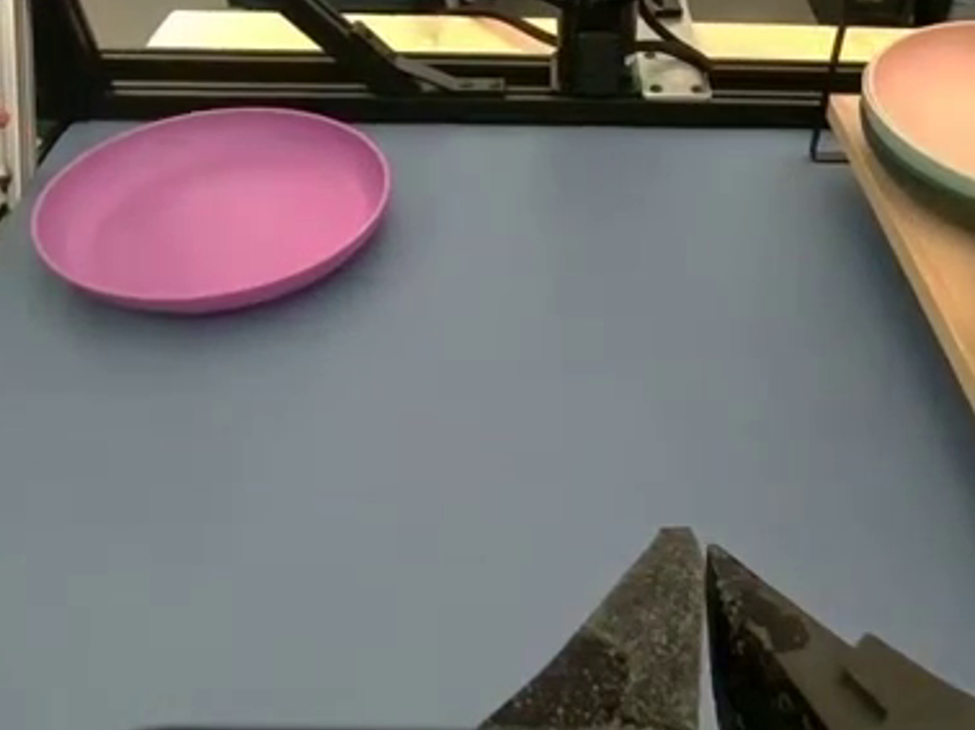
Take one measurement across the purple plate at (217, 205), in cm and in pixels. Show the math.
Real size ~ 18.9 cm
Edges: (37, 210), (383, 210)
Apparent size = 383 - 37 = 346 px
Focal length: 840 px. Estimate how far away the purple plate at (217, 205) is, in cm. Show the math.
Depth = focal length * real size / apparent size = 840 * 18.9 / 346 = 45.9 cm
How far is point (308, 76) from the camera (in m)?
0.585
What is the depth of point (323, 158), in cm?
52.1
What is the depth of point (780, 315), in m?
0.461
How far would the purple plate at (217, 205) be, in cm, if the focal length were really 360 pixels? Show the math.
Depth = focal length * real size / apparent size = 360 * 18.9 / 346 = 19.7 cm
